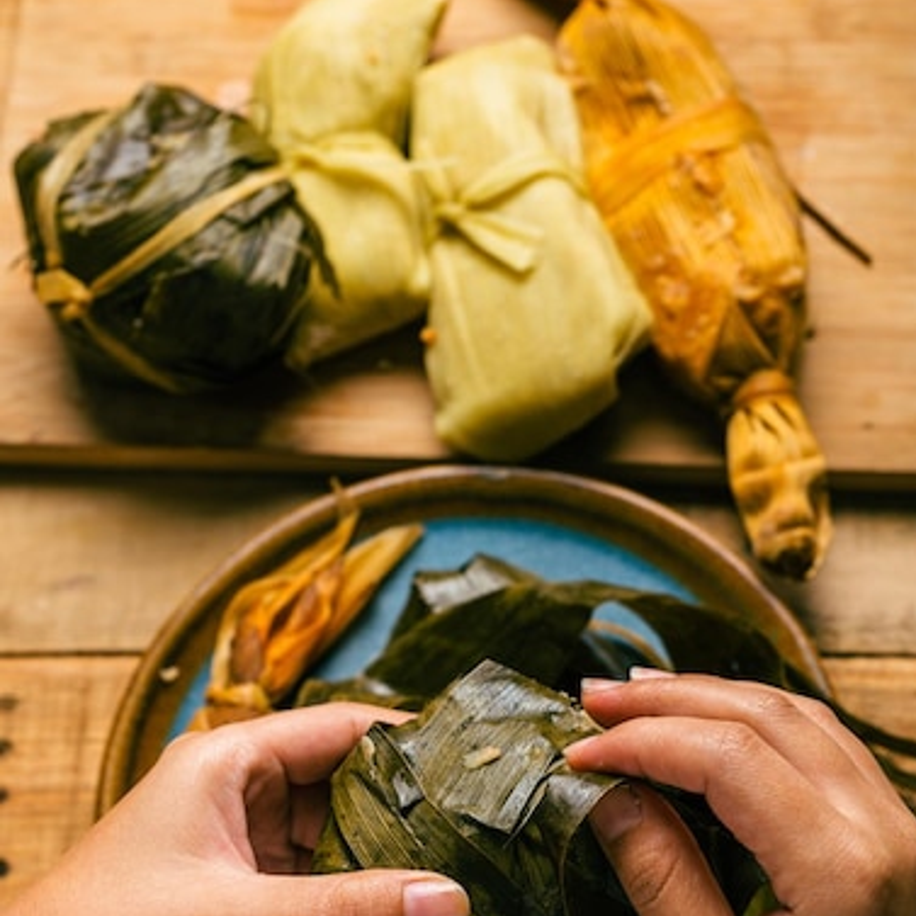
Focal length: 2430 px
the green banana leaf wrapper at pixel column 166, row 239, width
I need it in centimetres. 9.9 centimetres
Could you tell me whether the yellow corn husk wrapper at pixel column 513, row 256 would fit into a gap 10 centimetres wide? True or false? true
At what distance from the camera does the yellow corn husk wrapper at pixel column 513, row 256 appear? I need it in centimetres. 86.6 centimetres
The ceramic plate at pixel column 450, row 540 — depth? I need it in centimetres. 86.9 centimetres
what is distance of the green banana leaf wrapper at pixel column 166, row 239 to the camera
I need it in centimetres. 85.5 centimetres
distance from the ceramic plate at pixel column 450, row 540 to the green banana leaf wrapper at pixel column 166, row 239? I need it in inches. 5.7 inches
